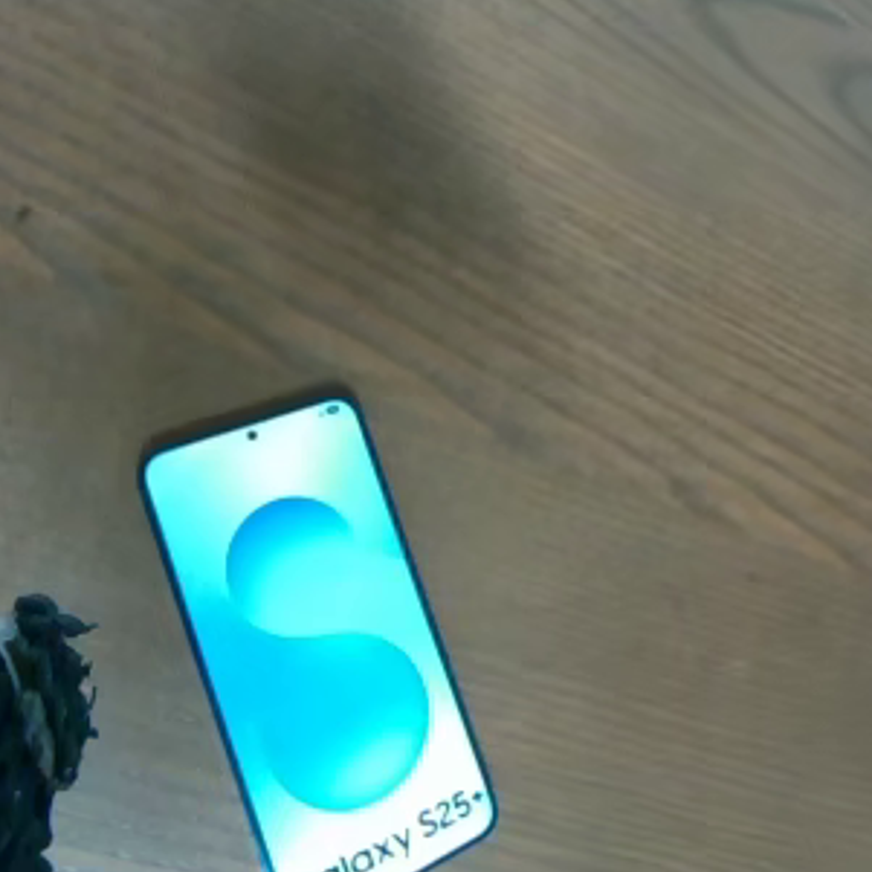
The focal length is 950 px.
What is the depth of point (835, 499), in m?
0.42
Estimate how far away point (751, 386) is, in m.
0.42
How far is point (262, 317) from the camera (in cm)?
32.7
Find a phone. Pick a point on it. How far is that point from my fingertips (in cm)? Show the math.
Where the fingertips would meet: at (519, 696), depth ≈ 9.5 cm
Phone: at (299, 595), depth ≈ 30.3 cm
Ahead = object depth − fingertip depth = 30.3 − 9.5 = 20.8 cm
Right of the fingertips ≈ -7.3 cm
Down from the fingertips ≈ 4.1 cm
Distance = √(ahead² + right² + down²) = √(20.8² + (-7.3)² + 4.1²) = 22.4 cm
